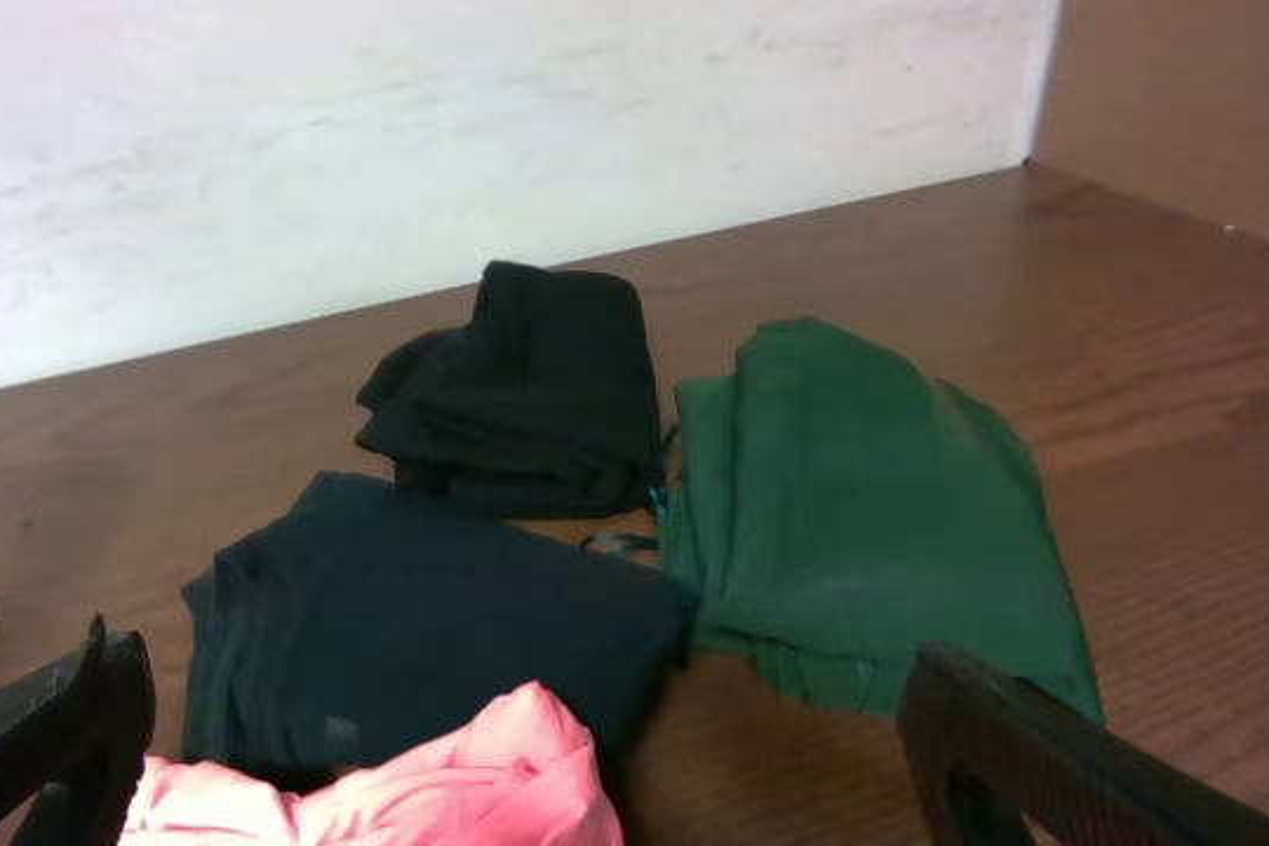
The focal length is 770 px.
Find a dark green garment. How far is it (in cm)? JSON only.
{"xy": [856, 536], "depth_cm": 26.2}
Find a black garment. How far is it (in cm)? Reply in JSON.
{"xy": [513, 424], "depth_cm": 34.4}
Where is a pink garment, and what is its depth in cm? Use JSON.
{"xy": [492, 786], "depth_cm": 20.6}
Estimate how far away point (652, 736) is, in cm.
26.6
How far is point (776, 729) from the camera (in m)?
0.260
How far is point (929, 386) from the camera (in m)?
0.303
